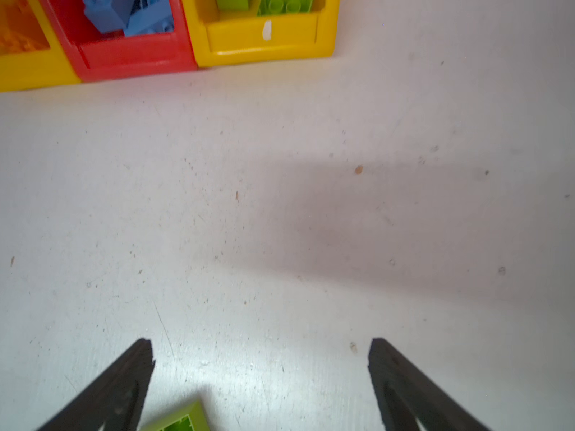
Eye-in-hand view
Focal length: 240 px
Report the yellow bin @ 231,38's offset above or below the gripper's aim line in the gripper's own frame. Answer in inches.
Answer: up by 4.8 in
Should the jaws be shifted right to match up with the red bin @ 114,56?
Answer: no
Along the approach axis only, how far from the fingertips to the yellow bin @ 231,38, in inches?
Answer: 7.4 in
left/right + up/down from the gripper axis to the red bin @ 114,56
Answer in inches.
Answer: left by 5.5 in; up by 4.4 in
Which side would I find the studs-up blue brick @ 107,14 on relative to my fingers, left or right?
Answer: left
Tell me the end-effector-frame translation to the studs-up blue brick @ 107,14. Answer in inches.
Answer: left by 5.8 in; up by 5.7 in; forward by 8.6 in
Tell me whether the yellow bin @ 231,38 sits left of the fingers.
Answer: yes
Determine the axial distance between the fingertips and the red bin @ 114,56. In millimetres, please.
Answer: 201 mm
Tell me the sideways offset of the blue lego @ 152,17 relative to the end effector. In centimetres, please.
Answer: left by 10.8 cm
